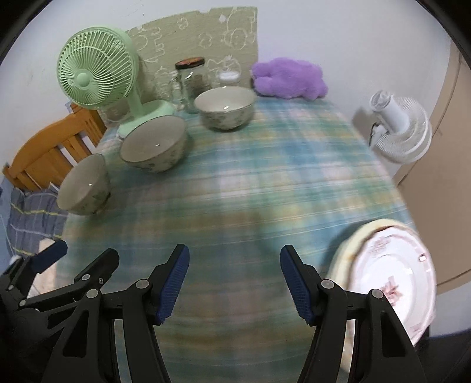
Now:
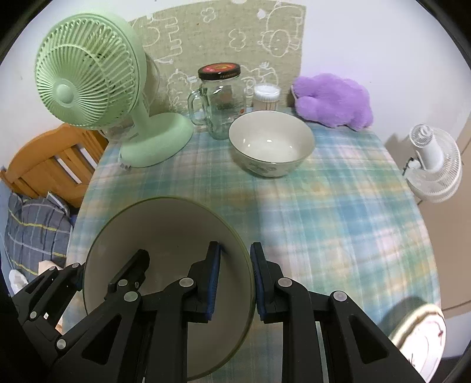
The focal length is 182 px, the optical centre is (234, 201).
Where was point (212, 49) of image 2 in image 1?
[186, 49]
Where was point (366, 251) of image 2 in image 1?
[311, 176]
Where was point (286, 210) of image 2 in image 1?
[238, 149]
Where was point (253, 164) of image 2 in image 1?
[210, 117]
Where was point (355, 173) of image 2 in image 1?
[302, 126]
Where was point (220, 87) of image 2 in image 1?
[190, 74]
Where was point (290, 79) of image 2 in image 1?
[250, 66]
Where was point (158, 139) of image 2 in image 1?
[147, 117]
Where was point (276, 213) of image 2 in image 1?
[229, 151]
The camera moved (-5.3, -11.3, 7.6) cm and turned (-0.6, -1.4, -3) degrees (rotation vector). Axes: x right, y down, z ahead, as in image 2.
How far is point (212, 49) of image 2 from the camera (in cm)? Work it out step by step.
Match in image 1: (186, 49)
Lens distortion: too large to triangulate
Estimated depth ≈ 28.1 cm
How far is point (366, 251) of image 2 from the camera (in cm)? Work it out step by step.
Match in image 1: (311, 176)
Lens distortion: too large to triangulate
Estimated depth ≈ 20.6 cm
